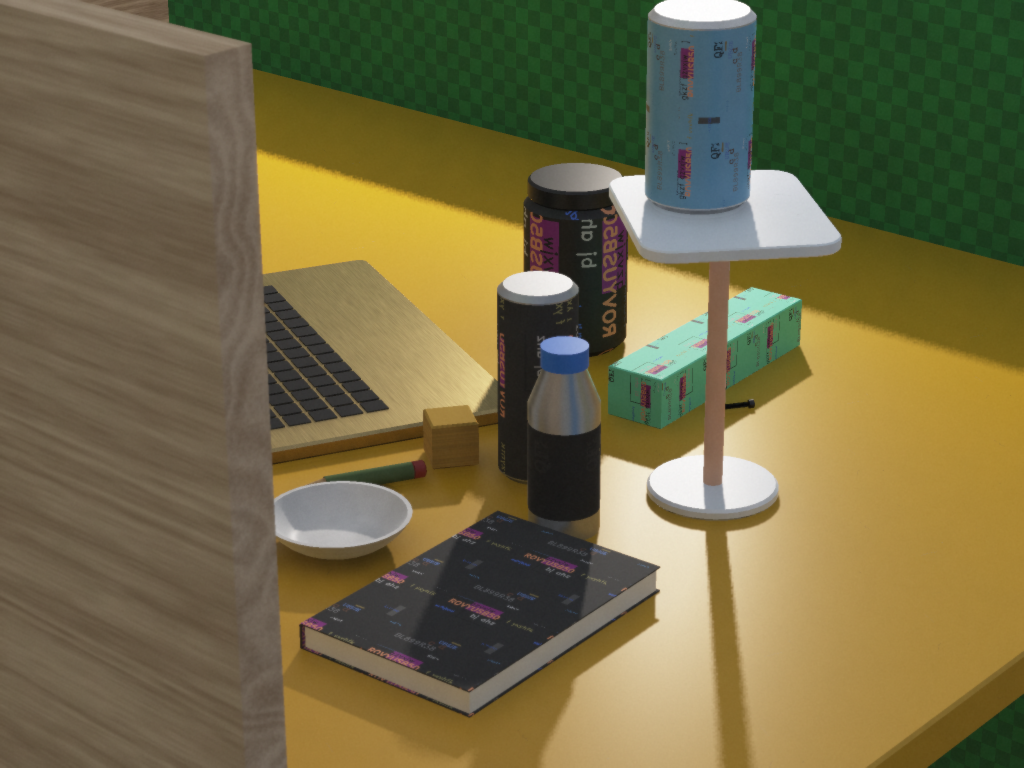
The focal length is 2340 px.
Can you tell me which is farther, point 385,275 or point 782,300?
point 385,275

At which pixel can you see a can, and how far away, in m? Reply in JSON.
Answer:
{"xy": [699, 105], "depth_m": 1.413}

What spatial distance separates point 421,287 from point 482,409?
0.28m

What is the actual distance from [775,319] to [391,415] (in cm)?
30.4

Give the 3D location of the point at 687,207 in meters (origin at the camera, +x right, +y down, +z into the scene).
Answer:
(0.108, -0.109, 1.440)

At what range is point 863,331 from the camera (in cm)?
179.0

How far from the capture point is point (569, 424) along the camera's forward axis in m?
1.44

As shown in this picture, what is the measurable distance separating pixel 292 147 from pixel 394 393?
0.63 m

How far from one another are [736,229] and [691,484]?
192 mm

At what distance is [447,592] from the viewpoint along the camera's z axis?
1373 mm

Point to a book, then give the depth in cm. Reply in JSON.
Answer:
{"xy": [480, 611], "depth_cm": 135.1}

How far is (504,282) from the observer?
59.56 inches

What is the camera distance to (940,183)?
6.392 ft

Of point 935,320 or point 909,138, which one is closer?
point 935,320

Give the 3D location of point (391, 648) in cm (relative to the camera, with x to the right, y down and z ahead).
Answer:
(-6.8, 14.8, 131.2)

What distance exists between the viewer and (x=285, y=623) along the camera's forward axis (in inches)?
54.09

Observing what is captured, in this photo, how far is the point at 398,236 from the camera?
6.541 feet

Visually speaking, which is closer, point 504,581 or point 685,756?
point 685,756

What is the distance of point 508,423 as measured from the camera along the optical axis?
5.021 ft
